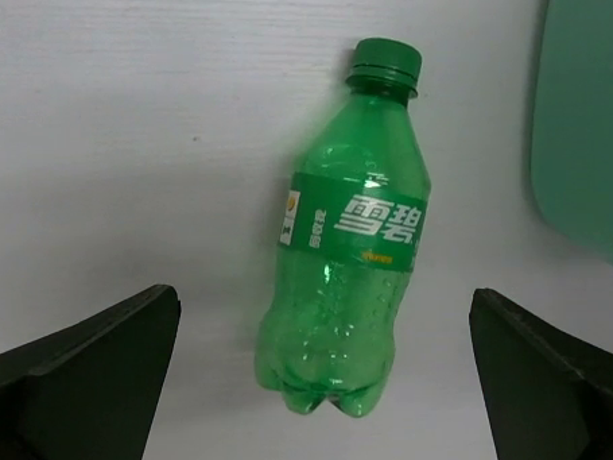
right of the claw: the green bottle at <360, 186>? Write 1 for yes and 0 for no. 1
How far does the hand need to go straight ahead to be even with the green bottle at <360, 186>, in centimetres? 6.3 centimetres
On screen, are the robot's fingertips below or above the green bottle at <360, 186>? below
